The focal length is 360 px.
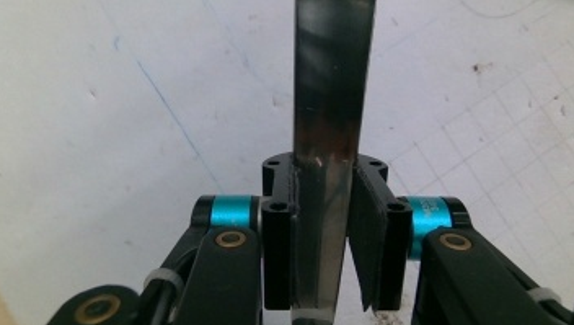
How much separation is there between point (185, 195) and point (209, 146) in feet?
0.105

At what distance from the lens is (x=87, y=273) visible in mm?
202

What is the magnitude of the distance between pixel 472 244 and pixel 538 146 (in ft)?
0.619

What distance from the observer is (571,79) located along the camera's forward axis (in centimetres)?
21.8

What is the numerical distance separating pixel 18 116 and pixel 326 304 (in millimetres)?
212

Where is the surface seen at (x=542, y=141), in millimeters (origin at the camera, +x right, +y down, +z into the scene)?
(156, -13, 214)

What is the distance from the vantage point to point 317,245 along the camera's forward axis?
9.4 centimetres

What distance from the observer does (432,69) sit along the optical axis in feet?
0.713

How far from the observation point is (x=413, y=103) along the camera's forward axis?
215mm

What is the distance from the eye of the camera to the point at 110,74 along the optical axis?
0.213m

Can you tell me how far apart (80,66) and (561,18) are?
0.299m

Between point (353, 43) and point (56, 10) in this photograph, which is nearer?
point (353, 43)

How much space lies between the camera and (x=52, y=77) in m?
0.212

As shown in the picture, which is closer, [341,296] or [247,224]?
[247,224]

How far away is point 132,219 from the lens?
0.206 meters

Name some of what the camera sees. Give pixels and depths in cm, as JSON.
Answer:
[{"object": "shank", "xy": [325, 173], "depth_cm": 8.4}]

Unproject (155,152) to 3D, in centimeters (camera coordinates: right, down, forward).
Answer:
(-7.8, -0.6, 21.0)
